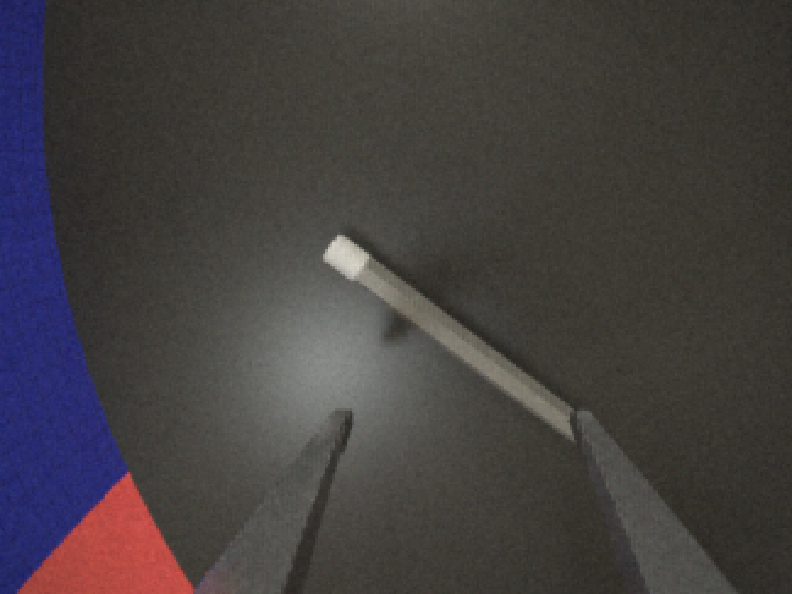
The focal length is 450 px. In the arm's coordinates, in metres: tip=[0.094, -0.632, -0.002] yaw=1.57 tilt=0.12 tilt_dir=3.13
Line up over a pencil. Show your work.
Pencil: at (448, 333)
Spot straight below the gripper: (460, 374)
Gap right in the picture: about -0.004 m
Gap up in the picture: about 0.017 m
Picture right, in the arm's axes = (cos(yaw), sin(yaw)) = (cos(1.57), sin(1.57)) = (0.001, 1.000)
Picture up, in the arm's axes = (-sin(yaw), cos(yaw)) = (-1.000, 0.001)
Move = gap right * picture right + gap up * picture up = -0.004 * (0.001, 1.000) + 0.017 * (-1.000, 0.001) = (-0.017, -0.004) m
Goal = tip + move = (0.094, -0.632) + (-0.017, -0.004) = (0.077, -0.636) m
Length of the move = sqrt((-0.017)^2 + (-0.004)^2) = 0.017 m
Already lined up (within 0.02 m)? 0.017 < 0.02, so yes
